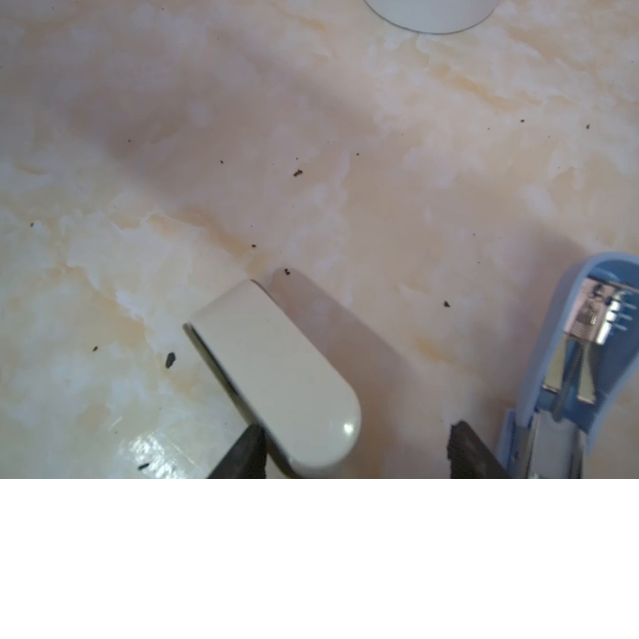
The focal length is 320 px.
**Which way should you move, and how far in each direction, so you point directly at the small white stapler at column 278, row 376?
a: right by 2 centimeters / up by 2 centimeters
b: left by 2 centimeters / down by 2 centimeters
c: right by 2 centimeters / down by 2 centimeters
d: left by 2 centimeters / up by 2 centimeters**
d

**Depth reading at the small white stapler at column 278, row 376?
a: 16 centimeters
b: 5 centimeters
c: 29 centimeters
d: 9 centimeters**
d

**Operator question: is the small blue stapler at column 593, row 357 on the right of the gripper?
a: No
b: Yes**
b

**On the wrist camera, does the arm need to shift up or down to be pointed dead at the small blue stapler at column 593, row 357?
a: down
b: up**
b

